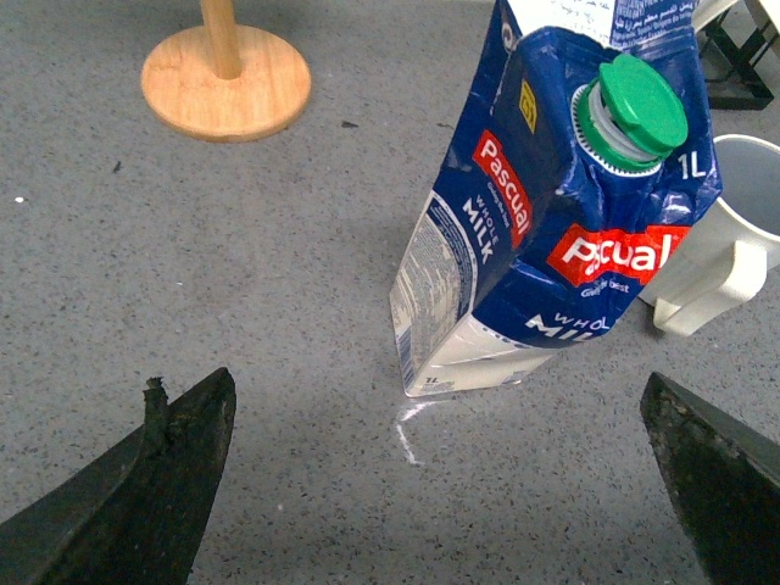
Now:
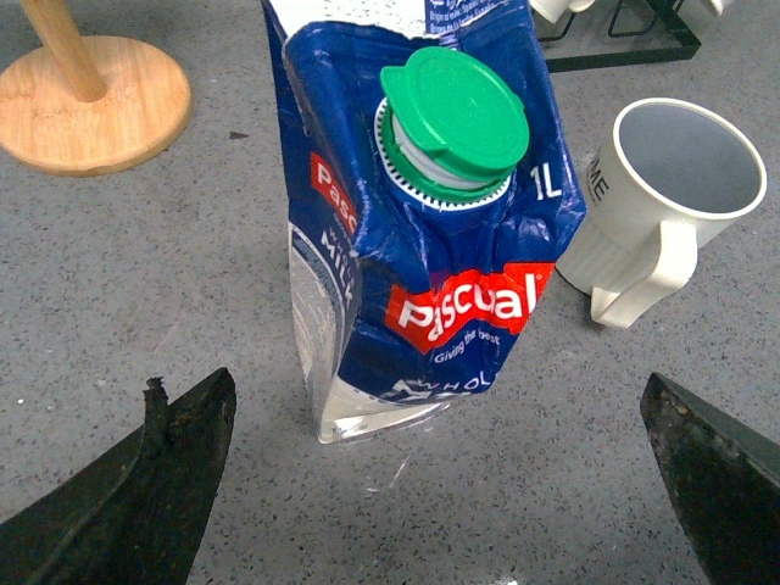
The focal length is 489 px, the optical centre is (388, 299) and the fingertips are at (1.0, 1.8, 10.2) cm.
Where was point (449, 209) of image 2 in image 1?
[620, 175]
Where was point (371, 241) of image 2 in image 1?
[573, 185]
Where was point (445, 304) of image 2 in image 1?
[598, 250]
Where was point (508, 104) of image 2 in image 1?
[674, 103]
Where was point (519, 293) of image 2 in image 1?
[656, 249]
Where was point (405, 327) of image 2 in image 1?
[567, 262]
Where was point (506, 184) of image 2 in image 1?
[660, 164]
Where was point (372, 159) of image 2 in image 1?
[572, 129]
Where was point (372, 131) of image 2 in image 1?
[570, 110]
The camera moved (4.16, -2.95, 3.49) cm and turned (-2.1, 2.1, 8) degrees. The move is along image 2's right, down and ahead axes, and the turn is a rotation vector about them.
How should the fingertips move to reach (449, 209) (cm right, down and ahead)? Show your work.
In image 1: (620, 175)
Lens distortion: small
Corrected for the turn = (620, 175) rotated by (2.1, -2.1, -8) degrees = (580, 128)
Parallax in x = 580 − 449 = 131 px
Pixels from centre = 580 − 388 = 192 px
Depth = (focal length × move right − pixels from centre × move ahead) ÷ parallax = (489 × 4.16 − 192 × 3.49) ÷ 131 = (2034.24 − 670.08) ÷ 131 = 1364.16 ÷ 131 = 10.4 cm
Right of the camera = (x − centre x) × depth ÷ focal length = (449 − 388) × 10.4 ÷ 489 = 1.3 cm
Down from the camera = (y − centre y) × depth ÷ focal length = (209 − 299) × 10.4 ÷ 489 = -1.9 cm
Offset = (right, down, depth) − fingertips = (1.3, -1.9, 10.4) − (1.0, 1.8, 10.2) = (0.3, -3.7, 0.2) cm
Would closing now pinch that exact spot? no
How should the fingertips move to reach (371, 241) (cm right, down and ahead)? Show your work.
In image 1: (573, 185)
Lens distortion: small
Corrected for the turn = (573, 185) rotated by (2.1, -2.1, -8) degrees = (536, 144)
Parallax in x = 536 − 371 = 165 px
Pixels from centre = 536 − 388 = 148 px
Depth = (focal length × move right − pixels from centre × move ahead) ÷ parallax = (489 × 4.16 − 148 × 3.49) ÷ 165 = (2034.24 − 516.52) ÷ 165 = 1517.72 ÷ 165 = 9.2 cm
Right of the camera = (x − centre x) × depth ÷ focal length = (371 − 388) × 9.2 ÷ 489 = -0.3 cm
Down from the camera = (y − centre y) × depth ÷ focal length = (241 − 299) × 9.2 ÷ 489 = -1.1 cm
Offset = (right, down, depth) − fingertips = (-0.3, -1.1, 9.2) − (1.0, 1.8, 10.2) = (-1.3, -2.9, -1.0) cm
Would closing now pinch that exact spot? no
